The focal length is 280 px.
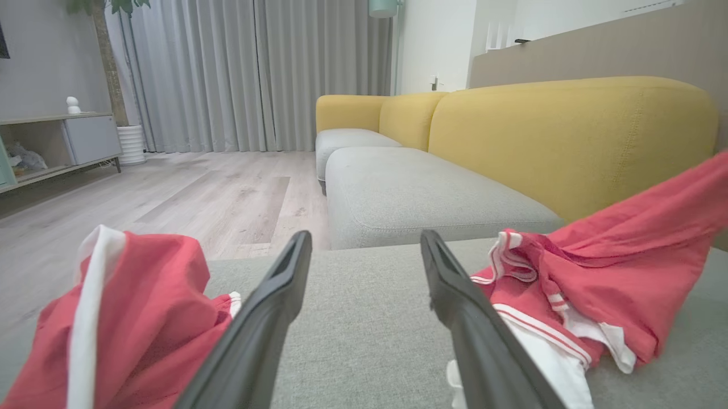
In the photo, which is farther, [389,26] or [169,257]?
[389,26]

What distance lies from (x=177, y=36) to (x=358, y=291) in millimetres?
3793

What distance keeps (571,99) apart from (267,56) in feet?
10.576

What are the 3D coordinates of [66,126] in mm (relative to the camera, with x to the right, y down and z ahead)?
(-1959, -597, 1719)

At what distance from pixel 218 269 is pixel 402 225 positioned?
0.367 metres

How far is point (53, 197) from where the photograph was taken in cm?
167.9

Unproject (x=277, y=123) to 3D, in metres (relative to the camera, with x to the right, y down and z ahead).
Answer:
(-1.038, -1.126, 3.330)

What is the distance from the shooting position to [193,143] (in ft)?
10.578

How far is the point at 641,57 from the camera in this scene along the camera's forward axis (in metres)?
0.790

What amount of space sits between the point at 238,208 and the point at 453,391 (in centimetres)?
158.1

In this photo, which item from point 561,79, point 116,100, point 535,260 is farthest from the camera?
point 116,100

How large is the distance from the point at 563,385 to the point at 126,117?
345.6 cm

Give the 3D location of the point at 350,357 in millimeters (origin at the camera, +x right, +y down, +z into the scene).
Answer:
(-12, 116, 228)

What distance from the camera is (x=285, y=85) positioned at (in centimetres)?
320.2

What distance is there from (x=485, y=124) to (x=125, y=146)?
2.981m

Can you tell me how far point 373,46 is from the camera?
322.4 centimetres

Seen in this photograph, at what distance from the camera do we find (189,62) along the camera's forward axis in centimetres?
294.9

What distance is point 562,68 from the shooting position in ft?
3.517

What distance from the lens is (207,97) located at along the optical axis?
3.096 metres

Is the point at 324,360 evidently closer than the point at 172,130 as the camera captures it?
Yes

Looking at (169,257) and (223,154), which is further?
(223,154)

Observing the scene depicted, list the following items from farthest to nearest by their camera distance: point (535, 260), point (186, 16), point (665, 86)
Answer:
point (186, 16) > point (665, 86) > point (535, 260)

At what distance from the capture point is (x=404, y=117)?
1.952 m
